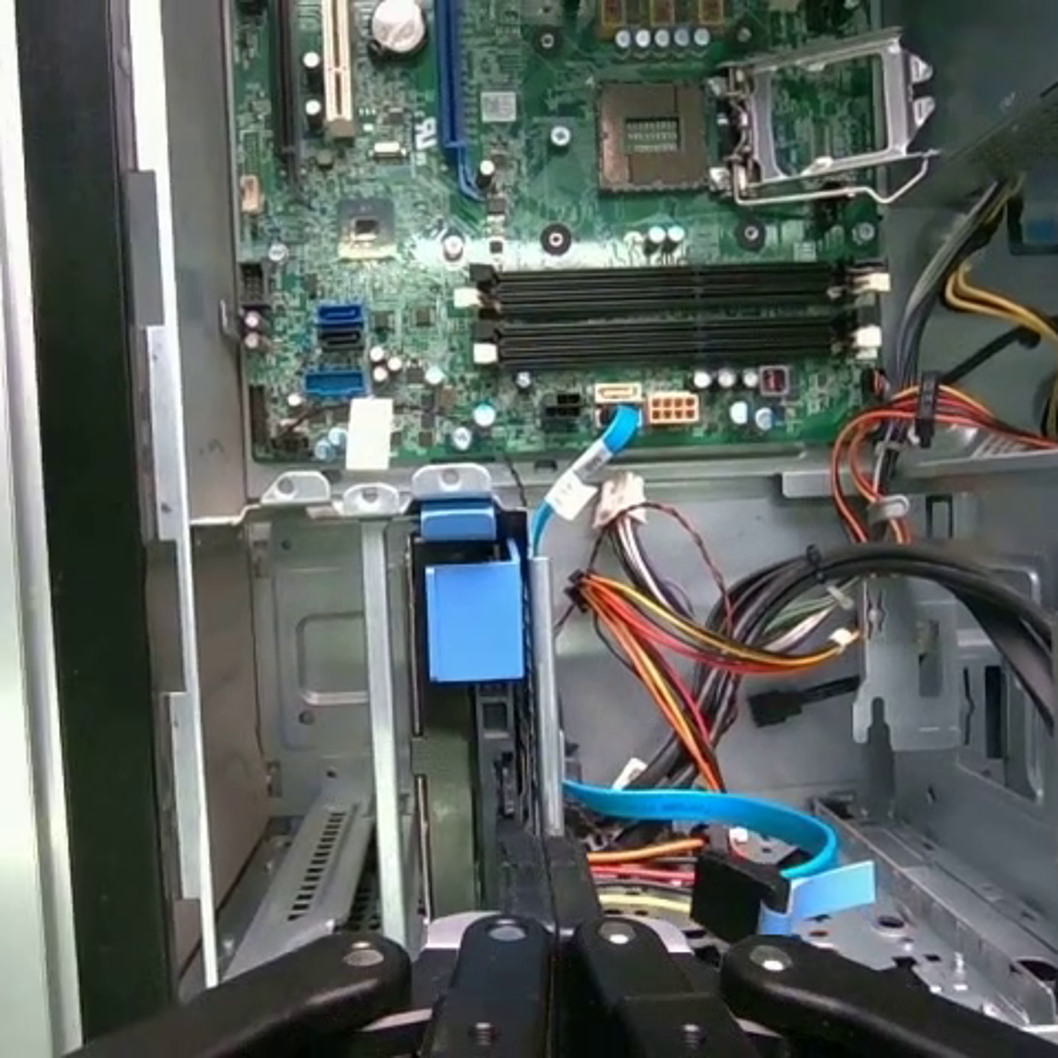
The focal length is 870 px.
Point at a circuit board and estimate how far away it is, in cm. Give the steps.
Location: (373, 219)
Endpoints: (239, 231), (878, 231)
Size in the image = 878 − 239 = 639 px
True size ≈ 24.5 cm
Distance from the camera = focal length × true size ÷ size in the image = 870 × 24.5 ÷ 639 = 33.4 cm
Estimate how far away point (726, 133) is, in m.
0.33
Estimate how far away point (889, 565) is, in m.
0.28
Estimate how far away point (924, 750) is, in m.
0.30
